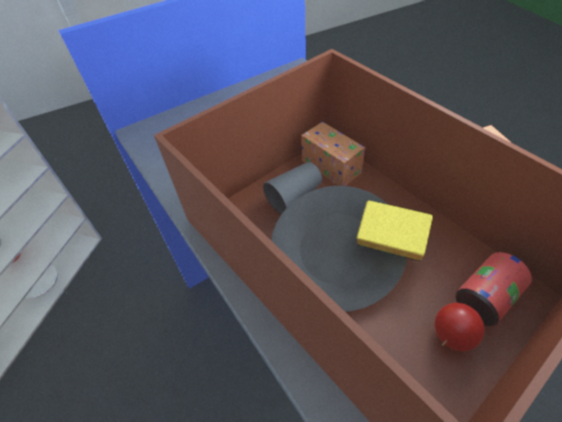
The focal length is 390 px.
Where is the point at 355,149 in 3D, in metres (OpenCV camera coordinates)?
(0.156, -0.127, 0.792)

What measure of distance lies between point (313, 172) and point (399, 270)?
0.259 m

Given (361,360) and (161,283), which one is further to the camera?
(161,283)

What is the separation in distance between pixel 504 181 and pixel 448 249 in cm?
16.6

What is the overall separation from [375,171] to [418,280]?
27.8 cm

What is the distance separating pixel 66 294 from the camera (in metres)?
1.650

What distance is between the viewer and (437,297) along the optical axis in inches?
25.70

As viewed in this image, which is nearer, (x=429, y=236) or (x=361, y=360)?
(x=361, y=360)

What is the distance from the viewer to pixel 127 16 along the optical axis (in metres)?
0.856

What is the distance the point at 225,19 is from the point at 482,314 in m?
0.878

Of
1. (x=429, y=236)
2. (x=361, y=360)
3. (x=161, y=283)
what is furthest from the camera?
(x=161, y=283)

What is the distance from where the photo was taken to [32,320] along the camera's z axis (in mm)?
1574

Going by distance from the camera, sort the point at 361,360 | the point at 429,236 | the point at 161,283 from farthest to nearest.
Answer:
the point at 161,283
the point at 429,236
the point at 361,360

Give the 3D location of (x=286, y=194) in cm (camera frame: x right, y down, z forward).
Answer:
(1.3, -3.1, 74.2)

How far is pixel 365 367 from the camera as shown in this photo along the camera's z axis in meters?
0.433

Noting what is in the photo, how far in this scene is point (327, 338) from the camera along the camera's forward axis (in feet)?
1.611

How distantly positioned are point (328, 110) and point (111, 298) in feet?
4.054

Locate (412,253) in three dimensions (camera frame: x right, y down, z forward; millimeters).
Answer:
(219, 71, 628)

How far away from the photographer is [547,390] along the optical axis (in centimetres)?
127.0

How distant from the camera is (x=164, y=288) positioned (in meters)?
1.633

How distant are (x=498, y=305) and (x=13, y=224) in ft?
5.286

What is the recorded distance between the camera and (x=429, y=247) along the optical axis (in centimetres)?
71.9
